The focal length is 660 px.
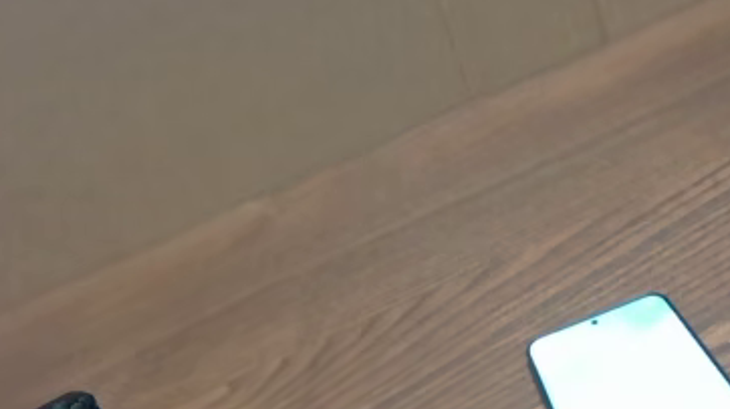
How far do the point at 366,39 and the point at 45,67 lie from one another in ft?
0.90

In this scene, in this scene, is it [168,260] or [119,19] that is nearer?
[119,19]

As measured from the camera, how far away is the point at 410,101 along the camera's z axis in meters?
0.63

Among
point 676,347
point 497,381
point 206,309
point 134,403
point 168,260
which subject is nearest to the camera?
point 676,347

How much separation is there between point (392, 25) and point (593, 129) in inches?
8.35

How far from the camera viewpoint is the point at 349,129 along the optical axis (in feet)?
2.08

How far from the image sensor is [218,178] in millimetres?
636

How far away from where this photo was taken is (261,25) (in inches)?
23.04

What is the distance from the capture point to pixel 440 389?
0.34m

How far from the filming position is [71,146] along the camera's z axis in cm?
60.7

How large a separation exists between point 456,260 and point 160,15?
33.7cm

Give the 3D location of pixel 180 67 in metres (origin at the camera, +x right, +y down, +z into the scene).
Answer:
(-0.160, -0.120, 0.591)

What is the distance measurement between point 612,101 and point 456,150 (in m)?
0.14

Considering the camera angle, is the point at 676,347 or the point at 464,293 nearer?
the point at 676,347

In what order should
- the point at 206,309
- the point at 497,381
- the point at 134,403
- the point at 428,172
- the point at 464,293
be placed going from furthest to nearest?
the point at 428,172, the point at 206,309, the point at 134,403, the point at 464,293, the point at 497,381

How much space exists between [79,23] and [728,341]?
0.54 metres

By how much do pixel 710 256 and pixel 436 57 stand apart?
346 mm

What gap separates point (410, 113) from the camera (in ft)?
2.09

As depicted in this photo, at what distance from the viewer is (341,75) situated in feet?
2.01

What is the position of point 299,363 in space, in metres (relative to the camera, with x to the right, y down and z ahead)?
(-0.039, 0.097, 0.407)

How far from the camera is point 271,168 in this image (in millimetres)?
639

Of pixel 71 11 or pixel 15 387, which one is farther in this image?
pixel 71 11

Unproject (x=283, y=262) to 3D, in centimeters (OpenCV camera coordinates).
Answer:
(-6.2, 4.5, 51.9)
